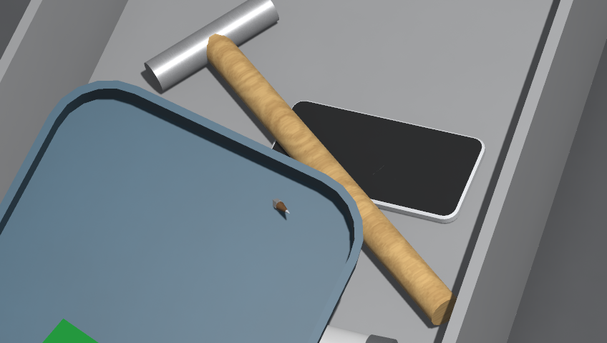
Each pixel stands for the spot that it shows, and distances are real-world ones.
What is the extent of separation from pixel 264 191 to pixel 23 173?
166mm

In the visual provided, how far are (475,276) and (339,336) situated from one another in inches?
4.69

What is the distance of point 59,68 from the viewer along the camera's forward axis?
1.664m

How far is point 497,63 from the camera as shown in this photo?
165.5 centimetres

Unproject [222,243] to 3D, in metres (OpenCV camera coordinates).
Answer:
(-0.056, 0.050, 1.485)

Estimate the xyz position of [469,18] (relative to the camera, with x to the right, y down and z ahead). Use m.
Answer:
(0.130, -0.120, 1.686)

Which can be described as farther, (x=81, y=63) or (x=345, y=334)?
(x=81, y=63)

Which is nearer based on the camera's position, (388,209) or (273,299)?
(273,299)

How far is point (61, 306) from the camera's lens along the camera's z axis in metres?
1.468

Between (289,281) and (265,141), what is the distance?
0.653 feet

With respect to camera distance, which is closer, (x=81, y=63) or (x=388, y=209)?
(x=388, y=209)

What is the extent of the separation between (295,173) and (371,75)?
204 millimetres

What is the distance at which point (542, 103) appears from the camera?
1.493 m

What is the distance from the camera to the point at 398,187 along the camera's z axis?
1593mm

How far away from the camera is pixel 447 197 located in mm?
1579

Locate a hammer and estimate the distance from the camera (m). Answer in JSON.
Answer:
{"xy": [297, 140], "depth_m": 1.614}

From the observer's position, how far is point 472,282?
55.20 inches

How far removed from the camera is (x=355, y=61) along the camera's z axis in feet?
5.516
